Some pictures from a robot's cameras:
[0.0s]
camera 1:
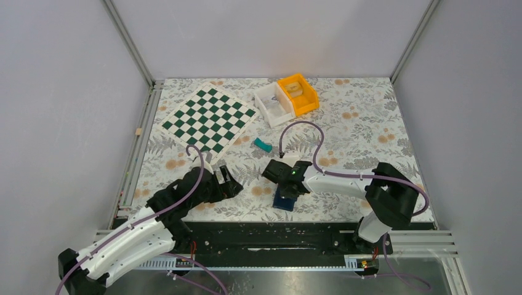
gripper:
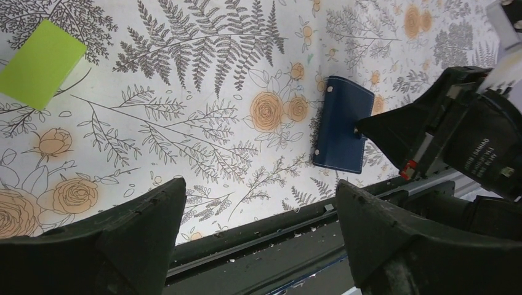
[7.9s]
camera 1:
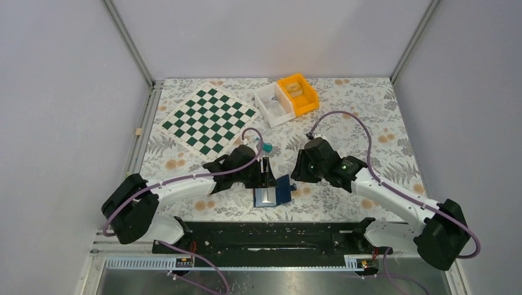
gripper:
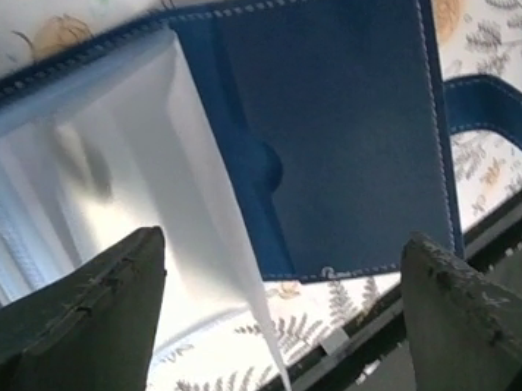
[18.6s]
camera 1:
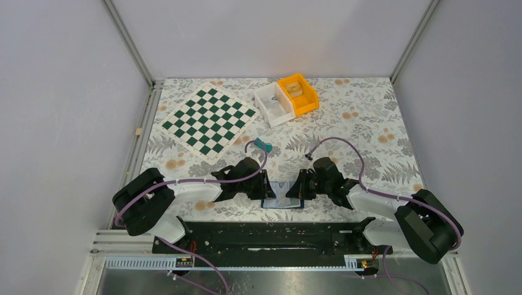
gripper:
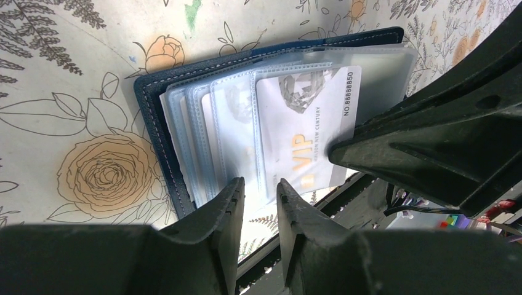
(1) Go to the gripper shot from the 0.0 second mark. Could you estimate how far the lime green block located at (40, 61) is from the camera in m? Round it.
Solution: 0.16 m
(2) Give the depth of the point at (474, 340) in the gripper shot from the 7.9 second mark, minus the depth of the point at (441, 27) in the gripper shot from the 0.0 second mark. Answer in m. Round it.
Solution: -0.35 m
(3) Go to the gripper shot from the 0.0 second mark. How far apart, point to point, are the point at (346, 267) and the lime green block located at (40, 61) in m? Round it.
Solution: 0.40 m
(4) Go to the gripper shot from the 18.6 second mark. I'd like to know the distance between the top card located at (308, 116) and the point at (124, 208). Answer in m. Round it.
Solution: 0.10 m
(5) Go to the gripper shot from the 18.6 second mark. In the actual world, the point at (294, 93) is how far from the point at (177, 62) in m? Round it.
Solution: 0.06 m
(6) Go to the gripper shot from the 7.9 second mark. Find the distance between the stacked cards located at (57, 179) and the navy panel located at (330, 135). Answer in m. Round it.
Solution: 0.08 m
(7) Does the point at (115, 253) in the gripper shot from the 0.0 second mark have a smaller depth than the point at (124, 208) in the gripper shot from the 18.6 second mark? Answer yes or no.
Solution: yes
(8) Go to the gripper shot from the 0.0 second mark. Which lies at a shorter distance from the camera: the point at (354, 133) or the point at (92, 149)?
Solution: the point at (92, 149)
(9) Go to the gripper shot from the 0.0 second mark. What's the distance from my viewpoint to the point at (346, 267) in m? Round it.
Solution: 0.38 m
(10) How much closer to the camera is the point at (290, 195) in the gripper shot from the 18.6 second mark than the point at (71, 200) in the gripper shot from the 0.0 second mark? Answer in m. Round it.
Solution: 0.07 m
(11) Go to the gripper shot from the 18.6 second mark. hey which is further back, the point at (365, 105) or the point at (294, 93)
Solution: the point at (365, 105)
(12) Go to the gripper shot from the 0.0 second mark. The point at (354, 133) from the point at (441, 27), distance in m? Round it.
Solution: 0.29 m
